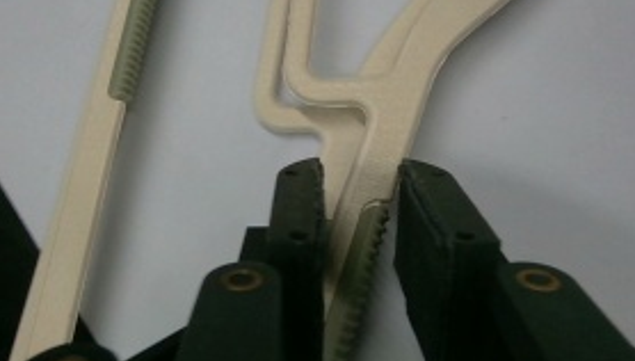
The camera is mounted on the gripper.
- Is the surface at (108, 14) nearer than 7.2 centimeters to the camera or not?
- no
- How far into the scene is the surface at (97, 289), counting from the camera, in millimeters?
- about 132 millimeters
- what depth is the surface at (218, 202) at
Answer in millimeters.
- about 128 millimeters
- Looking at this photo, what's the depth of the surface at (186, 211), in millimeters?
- about 131 millimeters
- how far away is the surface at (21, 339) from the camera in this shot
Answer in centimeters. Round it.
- about 12 centimeters
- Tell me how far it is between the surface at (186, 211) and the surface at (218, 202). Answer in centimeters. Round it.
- about 1 centimeter
